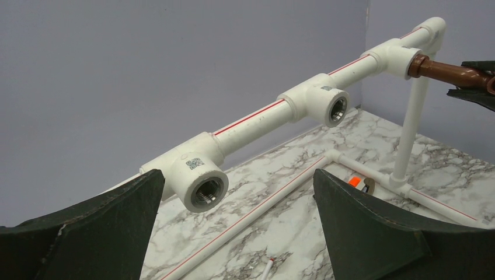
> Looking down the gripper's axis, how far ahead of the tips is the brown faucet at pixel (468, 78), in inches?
5.5in.
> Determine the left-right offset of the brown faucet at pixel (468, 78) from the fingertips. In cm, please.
That's 24.1cm right.
